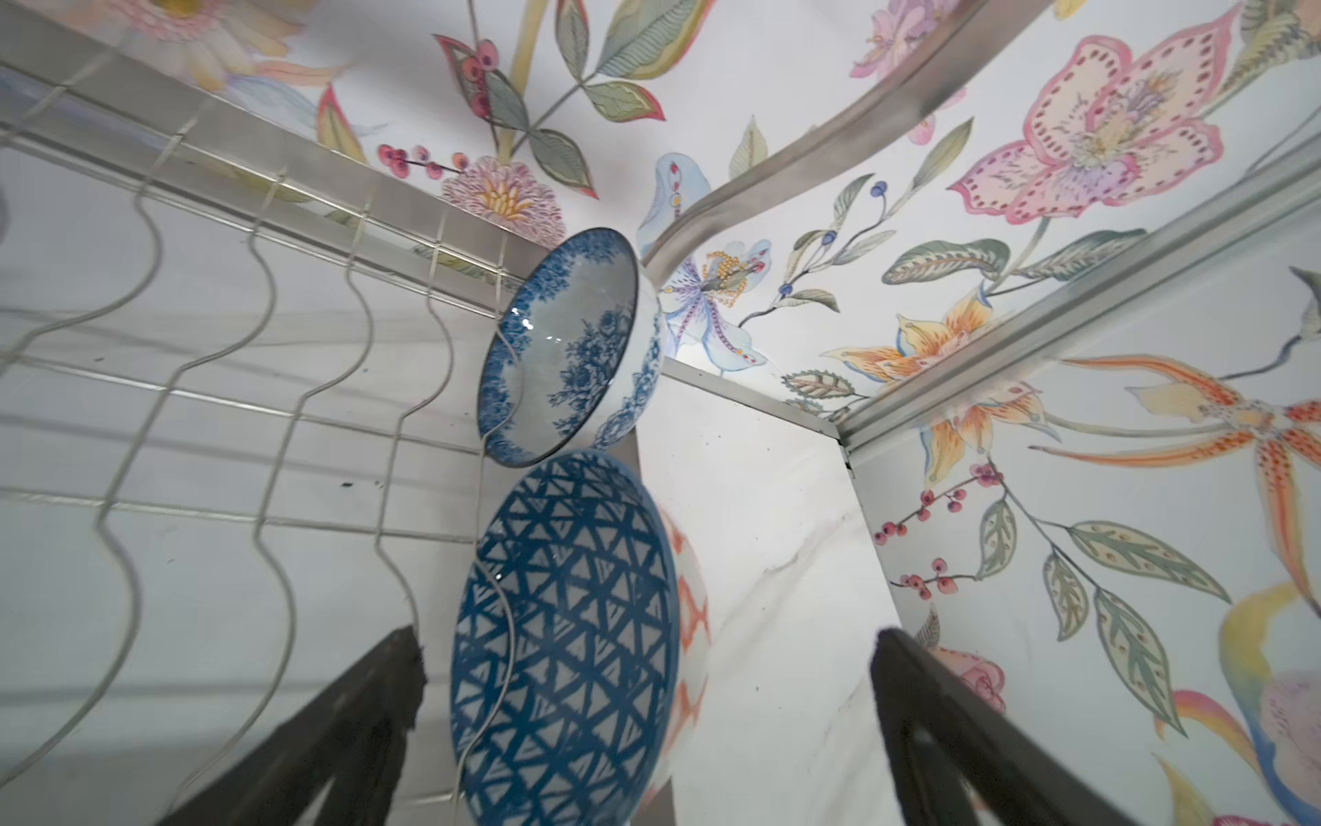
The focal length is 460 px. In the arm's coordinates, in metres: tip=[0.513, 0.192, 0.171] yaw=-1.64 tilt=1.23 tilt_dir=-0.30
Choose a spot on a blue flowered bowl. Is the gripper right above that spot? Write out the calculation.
Blue flowered bowl: at (580, 325)
Going straight down, the gripper lands at: (466, 720)
Gap right in the image ≈ 0.016 m
Gap up in the image ≈ 0.183 m
Image right, in the arm's axes = (cos(yaw), sin(yaw)) = (cos(-1.64), sin(-1.64)) = (-0.069, -0.998)
Image up, in the arm's axes = (-sin(yaw), cos(yaw)) = (0.998, -0.069)
Move = gap right × image right + gap up × image up = 0.016 × (-0.069, -0.998) + 0.183 × (0.998, -0.069) = (0.182, -0.029) m
Target = tip + move = (0.513, 0.192) + (0.182, -0.029) = (0.695, 0.163) m
Length of the move = √(0.182² + (-0.029)²) = 0.184 m
Lined up (within 0.02 m)? 0.184 ≥ 0.02, so no
